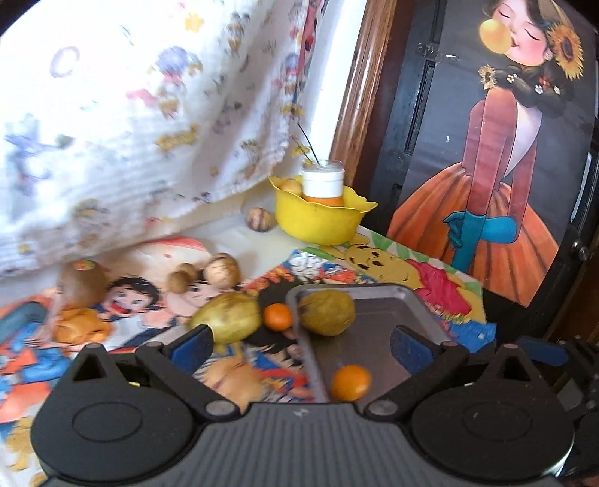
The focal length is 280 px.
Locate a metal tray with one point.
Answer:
[374,337]

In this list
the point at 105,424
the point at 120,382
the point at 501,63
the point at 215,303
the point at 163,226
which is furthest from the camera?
the point at 501,63

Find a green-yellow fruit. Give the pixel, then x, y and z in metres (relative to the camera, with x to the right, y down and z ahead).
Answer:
(326,311), at (0.027, 0.056, 0.297)

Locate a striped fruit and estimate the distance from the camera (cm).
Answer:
[258, 221], 53.7 cm

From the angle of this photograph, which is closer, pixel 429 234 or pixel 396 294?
pixel 396 294

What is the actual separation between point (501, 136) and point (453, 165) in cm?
19.3

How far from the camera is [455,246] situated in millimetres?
790

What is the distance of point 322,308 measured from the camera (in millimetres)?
298

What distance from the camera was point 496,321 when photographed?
0.800 metres

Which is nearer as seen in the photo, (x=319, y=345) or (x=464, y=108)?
(x=319, y=345)

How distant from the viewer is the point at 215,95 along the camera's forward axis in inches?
11.92

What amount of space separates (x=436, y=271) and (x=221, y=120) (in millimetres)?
523

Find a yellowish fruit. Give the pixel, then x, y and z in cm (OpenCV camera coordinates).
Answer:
(225, 317), at (-7.1, 5.4, 25.2)

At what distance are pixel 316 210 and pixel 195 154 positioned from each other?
23.1cm

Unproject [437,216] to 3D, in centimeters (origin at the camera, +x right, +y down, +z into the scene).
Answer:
(42.3, -13.5, 78.7)

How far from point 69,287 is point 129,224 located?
4.22 inches

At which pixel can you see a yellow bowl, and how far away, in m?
(321, 217), 0.489 m

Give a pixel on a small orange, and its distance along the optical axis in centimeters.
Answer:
(350, 381), 23.5 centimeters

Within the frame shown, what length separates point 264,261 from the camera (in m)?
0.456

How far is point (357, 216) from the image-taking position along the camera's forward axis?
502 mm

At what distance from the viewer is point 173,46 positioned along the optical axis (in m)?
0.207

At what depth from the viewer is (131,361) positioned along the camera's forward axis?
83mm

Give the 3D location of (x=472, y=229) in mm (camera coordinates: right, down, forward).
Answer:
(535, -96, 747)
